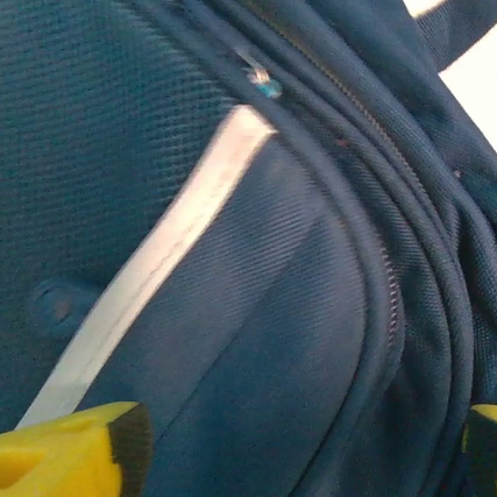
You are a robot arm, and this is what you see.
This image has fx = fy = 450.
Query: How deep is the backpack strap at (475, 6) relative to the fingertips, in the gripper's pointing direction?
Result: About 12.8 centimetres
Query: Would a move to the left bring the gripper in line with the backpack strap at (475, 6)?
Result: No
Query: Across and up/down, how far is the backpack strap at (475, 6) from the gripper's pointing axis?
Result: Right by 6.3 centimetres / up by 8.2 centimetres
